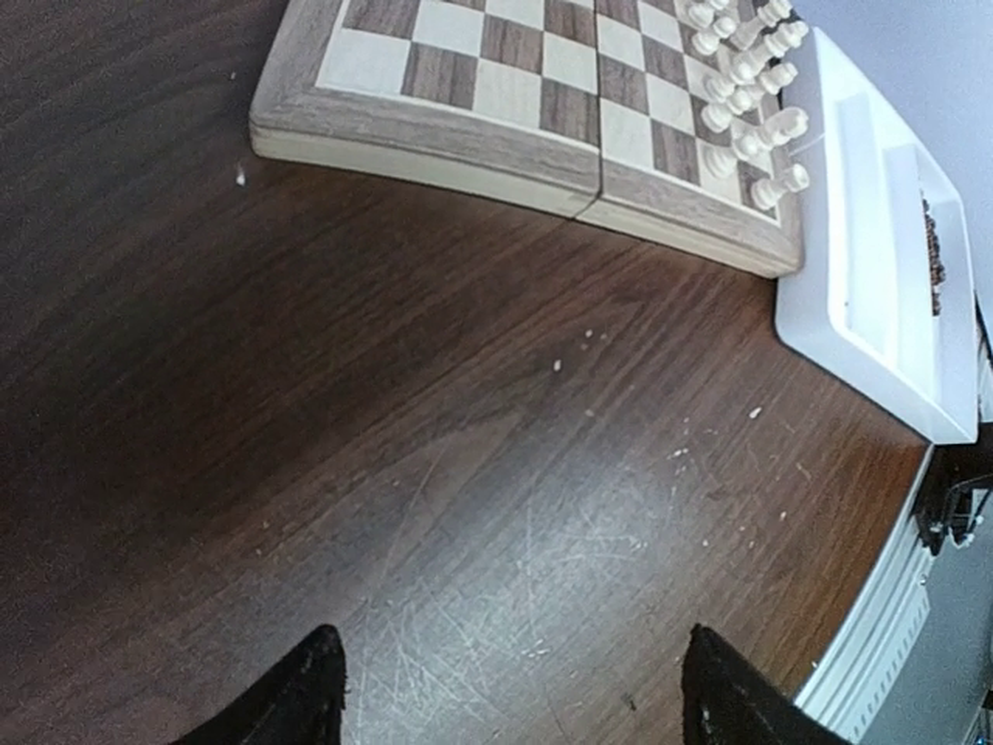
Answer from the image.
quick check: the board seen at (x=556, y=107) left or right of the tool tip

right

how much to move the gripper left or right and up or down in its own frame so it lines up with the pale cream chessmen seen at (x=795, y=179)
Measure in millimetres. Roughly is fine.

156 millimeters to the right, then 91 millimeters up

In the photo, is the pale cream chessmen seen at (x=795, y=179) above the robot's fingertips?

yes

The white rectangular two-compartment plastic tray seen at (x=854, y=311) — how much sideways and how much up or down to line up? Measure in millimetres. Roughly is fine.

238 millimeters to the right, then 8 millimeters up

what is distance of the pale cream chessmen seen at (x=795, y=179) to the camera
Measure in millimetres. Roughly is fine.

246 millimeters

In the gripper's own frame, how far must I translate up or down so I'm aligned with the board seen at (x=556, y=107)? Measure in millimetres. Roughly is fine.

113 millimeters up

